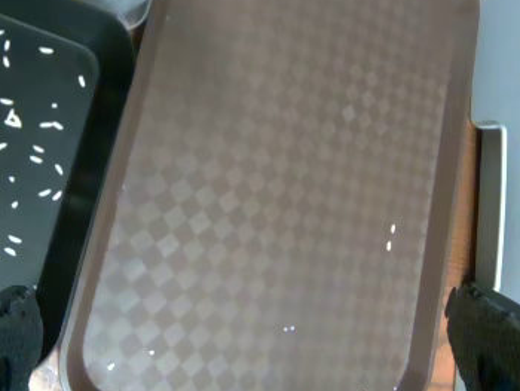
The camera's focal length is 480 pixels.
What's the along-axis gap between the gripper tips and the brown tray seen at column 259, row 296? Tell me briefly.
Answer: Looks like 0.181 metres.
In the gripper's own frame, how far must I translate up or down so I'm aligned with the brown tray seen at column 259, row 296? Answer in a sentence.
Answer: For the arm to point straight at the brown tray seen at column 259, row 296, its up/down shift in the gripper's own frame is 0.172 metres down.
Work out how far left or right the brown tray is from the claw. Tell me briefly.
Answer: 0.012 metres right to line up with the brown tray.
